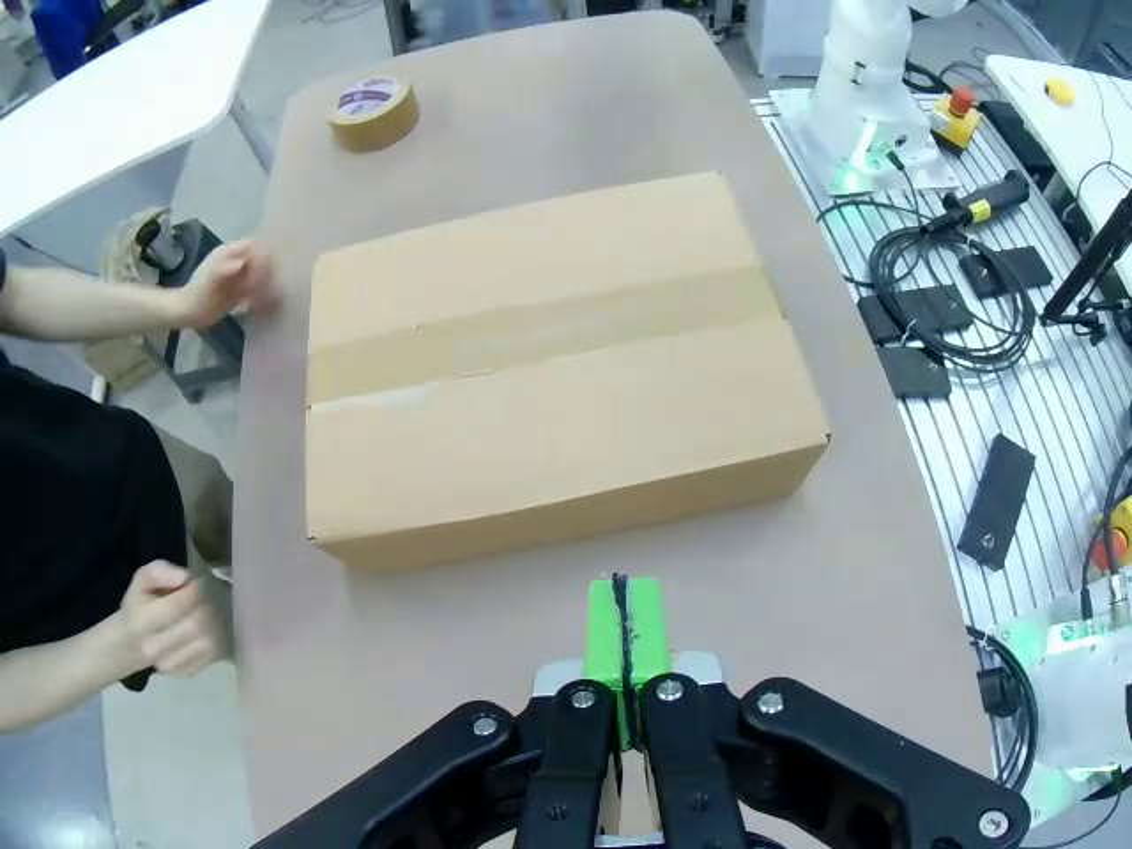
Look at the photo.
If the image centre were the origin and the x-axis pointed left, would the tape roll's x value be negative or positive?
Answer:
Positive
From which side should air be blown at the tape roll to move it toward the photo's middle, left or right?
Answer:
Left
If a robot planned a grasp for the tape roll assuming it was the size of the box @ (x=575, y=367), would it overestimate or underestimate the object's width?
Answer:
Overestimate
